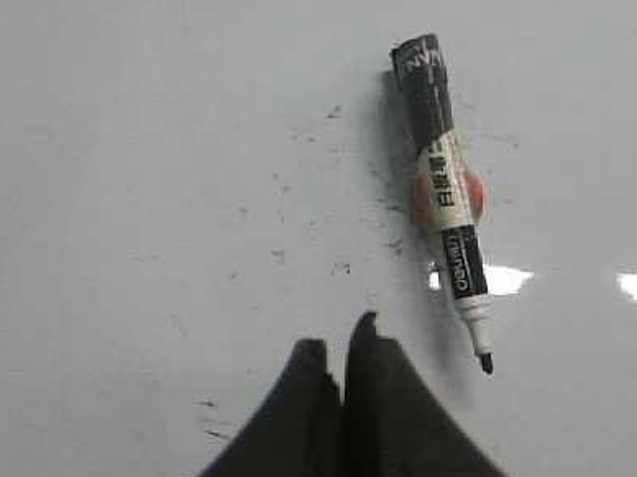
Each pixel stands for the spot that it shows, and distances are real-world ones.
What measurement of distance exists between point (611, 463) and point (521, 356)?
2.17 inches

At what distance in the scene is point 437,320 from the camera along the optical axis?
34.2cm

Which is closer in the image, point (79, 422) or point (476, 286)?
point (476, 286)

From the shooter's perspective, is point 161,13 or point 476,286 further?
point 161,13

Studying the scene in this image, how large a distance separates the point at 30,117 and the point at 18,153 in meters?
0.02

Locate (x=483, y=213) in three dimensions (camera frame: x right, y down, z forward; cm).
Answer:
(7.1, -1.1, 34.5)

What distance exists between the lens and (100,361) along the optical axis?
353 mm

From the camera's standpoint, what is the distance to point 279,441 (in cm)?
9.1

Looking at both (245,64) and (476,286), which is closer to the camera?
(476,286)

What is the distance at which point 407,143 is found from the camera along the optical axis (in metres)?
0.35

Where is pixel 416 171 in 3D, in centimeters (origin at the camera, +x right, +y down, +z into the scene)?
(4.1, -2.9, 33.8)

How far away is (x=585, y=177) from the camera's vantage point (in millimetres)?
343

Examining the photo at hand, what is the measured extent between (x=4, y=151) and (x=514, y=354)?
0.24 meters

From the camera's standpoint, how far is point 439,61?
328mm

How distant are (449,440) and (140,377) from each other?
0.28m

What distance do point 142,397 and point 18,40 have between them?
171 millimetres

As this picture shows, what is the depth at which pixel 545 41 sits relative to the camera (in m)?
0.35

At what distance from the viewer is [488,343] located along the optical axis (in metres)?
0.32

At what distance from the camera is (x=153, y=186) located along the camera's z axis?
0.36m

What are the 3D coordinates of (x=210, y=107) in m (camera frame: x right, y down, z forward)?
(-0.048, -0.059, 0.361)

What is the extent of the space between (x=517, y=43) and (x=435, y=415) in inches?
11.28
